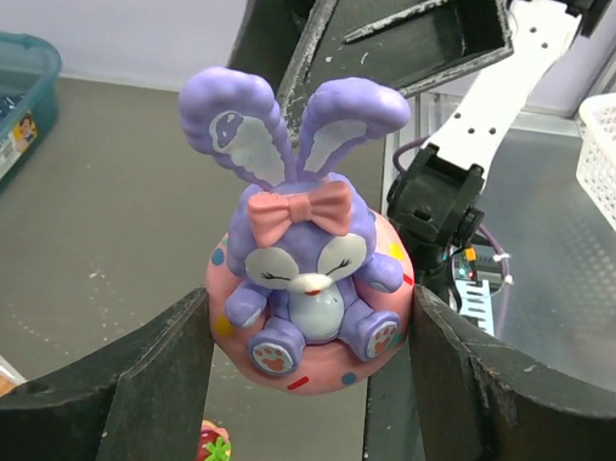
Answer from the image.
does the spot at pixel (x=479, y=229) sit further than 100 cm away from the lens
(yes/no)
no

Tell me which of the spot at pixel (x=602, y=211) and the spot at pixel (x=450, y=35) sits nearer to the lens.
Should be the spot at pixel (x=450, y=35).

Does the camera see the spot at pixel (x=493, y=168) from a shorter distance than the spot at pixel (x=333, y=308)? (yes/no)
no

